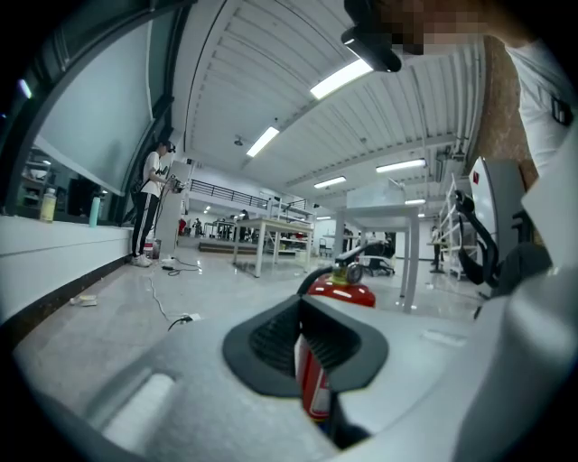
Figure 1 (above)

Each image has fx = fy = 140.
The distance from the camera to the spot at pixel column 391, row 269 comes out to 7 feet.
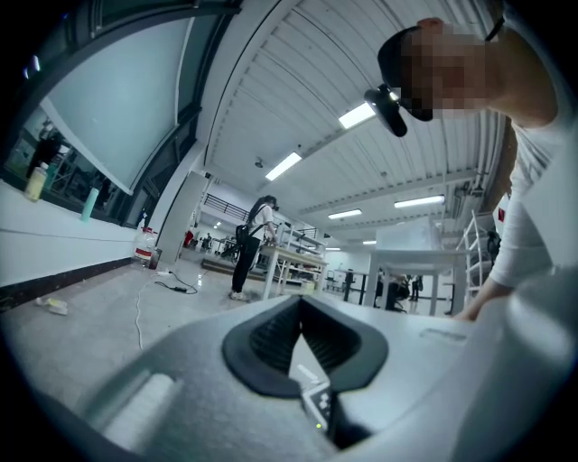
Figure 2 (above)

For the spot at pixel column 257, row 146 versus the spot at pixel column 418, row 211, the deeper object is the spot at pixel column 418, row 211.
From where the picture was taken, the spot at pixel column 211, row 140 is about 8 feet away.
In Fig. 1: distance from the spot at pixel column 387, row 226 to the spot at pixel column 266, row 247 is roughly 12 feet
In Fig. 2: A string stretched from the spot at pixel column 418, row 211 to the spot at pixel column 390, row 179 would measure 6 feet.
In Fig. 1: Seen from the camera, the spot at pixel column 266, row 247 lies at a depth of 14 feet.
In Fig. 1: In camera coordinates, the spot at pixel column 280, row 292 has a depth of 4 feet.
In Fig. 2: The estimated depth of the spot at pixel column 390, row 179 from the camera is 8 feet.
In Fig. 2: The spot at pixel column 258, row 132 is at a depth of 7 feet.
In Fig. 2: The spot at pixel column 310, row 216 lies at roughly 16 feet from the camera.
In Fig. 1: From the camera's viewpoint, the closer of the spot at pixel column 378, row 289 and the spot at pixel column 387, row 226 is the spot at pixel column 387, row 226.
